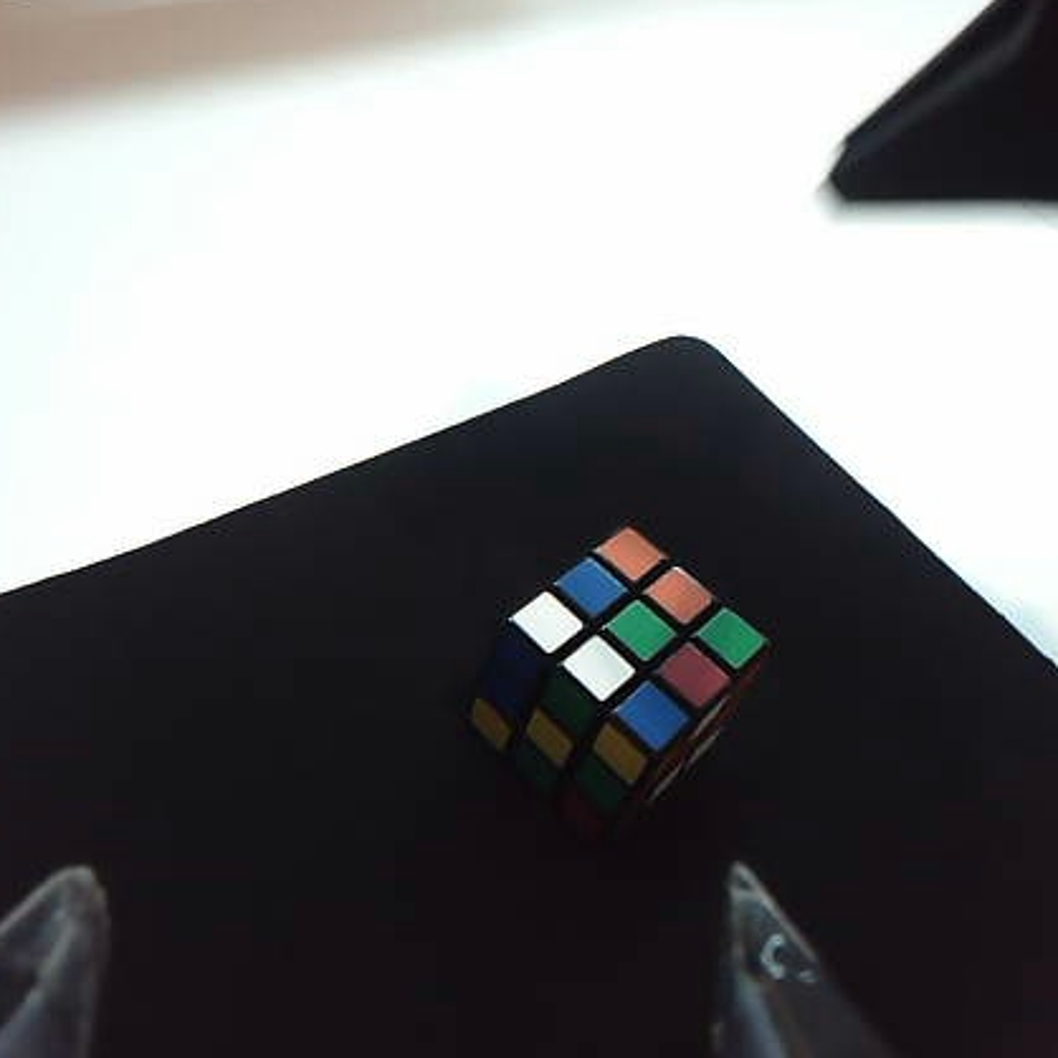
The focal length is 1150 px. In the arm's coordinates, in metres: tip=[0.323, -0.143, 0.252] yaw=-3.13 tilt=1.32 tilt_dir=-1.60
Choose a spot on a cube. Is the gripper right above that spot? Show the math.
Cube: at (616, 677)
Spot straight below the gripper: below the picture
Gap right in the picture ≈ 0.060 m
Gap up in the picture ≈ 0.142 m
Picture right, in the arm's axes = (cos(yaw), sin(yaw)) = (cos(-3.13), sin(-3.13)) = (-1.000, -0.012)
Picture up, in the arm's axes = (-sin(yaw), cos(yaw)) = (0.012, -1.000)
Move = gap right × picture right + gap up × picture up = 0.060 × (-1.000, -0.012) + 0.142 × (0.012, -1.000) = (-0.058, -0.143) m
Target = tip + move = (0.323, -0.143) + (-0.058, -0.143) = (0.265, -0.286) m
Length of the move = √((-0.058)² + (-0.143)²) = 0.154 m
Lined up (within 0.02 m)? 0.154 ≥ 0.02, so no
